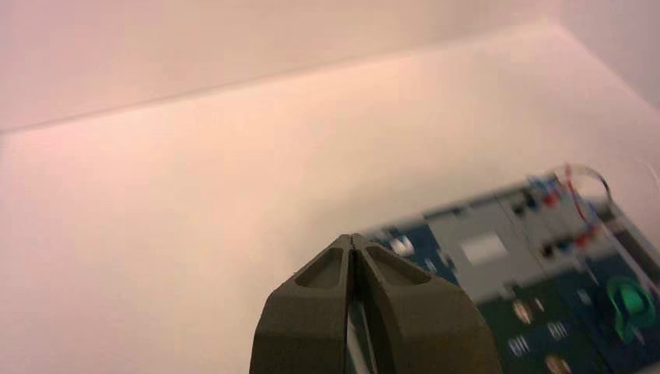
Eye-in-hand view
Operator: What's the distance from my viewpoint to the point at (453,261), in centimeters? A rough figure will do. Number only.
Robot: 36
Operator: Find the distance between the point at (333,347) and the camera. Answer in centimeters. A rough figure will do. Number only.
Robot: 7
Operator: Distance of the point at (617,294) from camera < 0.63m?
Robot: yes
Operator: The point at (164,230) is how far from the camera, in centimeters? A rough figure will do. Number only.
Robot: 46
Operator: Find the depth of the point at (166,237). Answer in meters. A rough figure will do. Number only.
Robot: 0.45
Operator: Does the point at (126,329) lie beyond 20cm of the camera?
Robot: yes
